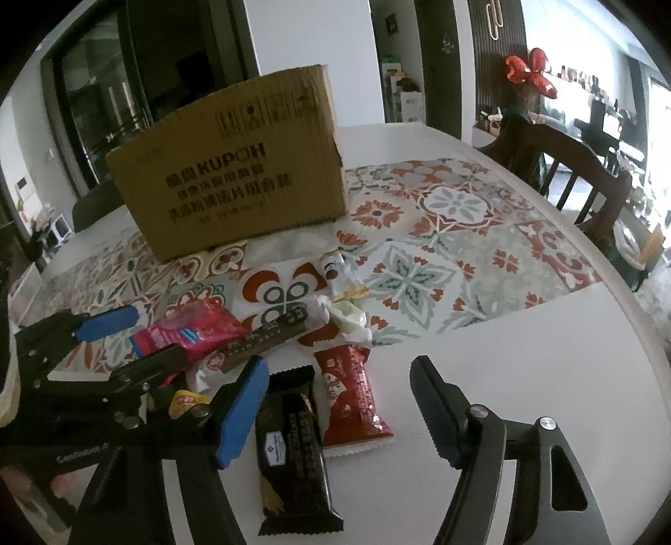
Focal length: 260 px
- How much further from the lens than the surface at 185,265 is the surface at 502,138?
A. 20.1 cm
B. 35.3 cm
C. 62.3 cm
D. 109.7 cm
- A
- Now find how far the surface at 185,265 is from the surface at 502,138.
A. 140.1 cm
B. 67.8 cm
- B
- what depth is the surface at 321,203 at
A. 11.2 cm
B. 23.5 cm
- B
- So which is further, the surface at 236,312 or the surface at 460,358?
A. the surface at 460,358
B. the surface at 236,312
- B
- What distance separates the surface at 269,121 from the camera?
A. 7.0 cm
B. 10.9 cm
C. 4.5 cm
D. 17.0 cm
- D
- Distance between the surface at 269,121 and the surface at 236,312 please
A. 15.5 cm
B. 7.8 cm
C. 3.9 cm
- A
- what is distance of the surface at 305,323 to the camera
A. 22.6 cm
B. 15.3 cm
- B
